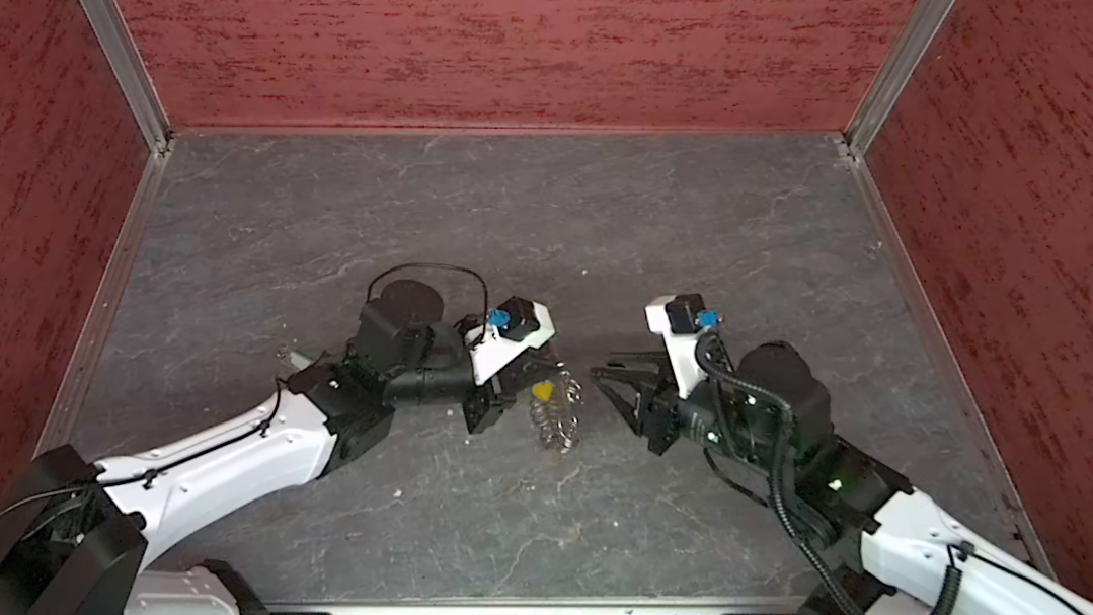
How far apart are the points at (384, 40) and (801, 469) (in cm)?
80.8
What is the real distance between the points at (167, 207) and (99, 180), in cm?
10.2
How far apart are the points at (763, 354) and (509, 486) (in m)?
0.375
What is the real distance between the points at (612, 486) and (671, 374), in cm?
25.3
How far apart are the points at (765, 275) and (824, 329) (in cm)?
10.8
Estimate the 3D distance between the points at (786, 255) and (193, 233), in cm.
88.6
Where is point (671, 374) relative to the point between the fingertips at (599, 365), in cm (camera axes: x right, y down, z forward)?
5.3, -1.1, -8.7
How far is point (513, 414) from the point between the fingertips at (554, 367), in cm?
18.6
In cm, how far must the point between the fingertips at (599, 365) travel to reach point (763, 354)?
19.2
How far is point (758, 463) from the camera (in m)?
0.648
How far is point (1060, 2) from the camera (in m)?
0.860
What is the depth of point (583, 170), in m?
1.195
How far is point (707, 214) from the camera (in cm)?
113.5
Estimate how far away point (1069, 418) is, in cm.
83.2
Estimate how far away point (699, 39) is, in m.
1.123
